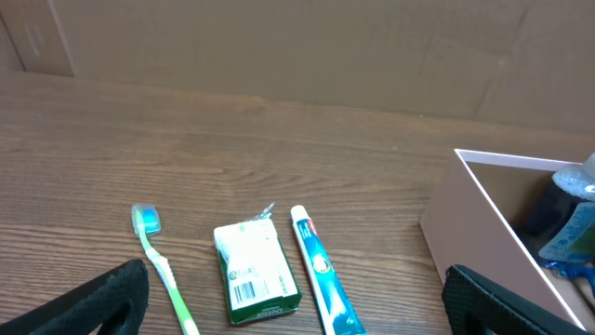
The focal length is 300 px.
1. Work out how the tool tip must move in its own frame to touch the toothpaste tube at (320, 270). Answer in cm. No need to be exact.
right by 2 centimetres, then down by 13 centimetres, then forward by 13 centimetres
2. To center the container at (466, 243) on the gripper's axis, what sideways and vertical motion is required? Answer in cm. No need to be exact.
right by 14 centimetres, then down by 10 centimetres
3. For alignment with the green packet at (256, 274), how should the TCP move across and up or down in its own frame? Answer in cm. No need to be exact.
left by 3 centimetres, then down by 11 centimetres
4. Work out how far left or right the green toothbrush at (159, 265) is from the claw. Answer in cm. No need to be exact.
left by 12 centimetres
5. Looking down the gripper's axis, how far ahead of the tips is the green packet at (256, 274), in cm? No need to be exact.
11 centimetres
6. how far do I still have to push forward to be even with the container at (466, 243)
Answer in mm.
130 millimetres
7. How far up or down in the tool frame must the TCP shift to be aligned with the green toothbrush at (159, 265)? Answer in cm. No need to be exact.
down by 12 centimetres
